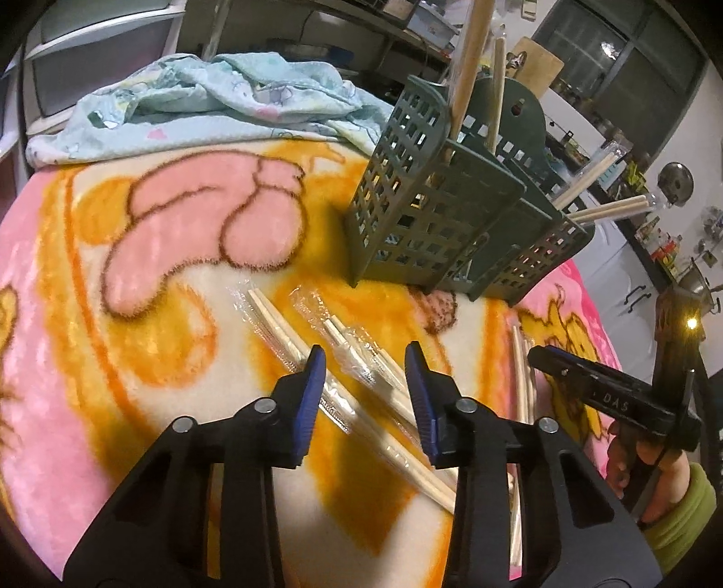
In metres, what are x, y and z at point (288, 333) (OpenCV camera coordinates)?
(-0.037, 0.023, 0.137)

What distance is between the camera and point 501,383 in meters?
0.18

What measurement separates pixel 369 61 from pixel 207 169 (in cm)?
142.8

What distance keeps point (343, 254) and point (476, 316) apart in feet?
0.39

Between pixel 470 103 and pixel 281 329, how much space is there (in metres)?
0.19

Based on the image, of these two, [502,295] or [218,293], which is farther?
[502,295]

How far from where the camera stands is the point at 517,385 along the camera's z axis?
0.18m

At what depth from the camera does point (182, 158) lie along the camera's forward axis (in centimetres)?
18.1

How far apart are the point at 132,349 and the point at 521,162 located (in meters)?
0.30

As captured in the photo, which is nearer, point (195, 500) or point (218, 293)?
point (195, 500)

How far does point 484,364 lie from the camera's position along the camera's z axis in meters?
0.18

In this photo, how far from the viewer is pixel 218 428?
67 millimetres

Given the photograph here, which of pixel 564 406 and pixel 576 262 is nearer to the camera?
pixel 564 406

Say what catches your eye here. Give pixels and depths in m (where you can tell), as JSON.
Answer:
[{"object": "green sleeve", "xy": [687, 520]}, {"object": "dark green slotted caddy", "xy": [434, 217], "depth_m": 0.146}, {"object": "light-blue cloth", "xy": [204, 104], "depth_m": 0.213}]

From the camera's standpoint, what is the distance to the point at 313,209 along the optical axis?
0.20 m

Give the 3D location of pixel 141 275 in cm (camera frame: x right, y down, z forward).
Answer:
(-12.2, -0.7, 11.9)

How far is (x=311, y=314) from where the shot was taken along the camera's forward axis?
0.15 m

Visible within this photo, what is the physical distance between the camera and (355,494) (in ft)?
0.34
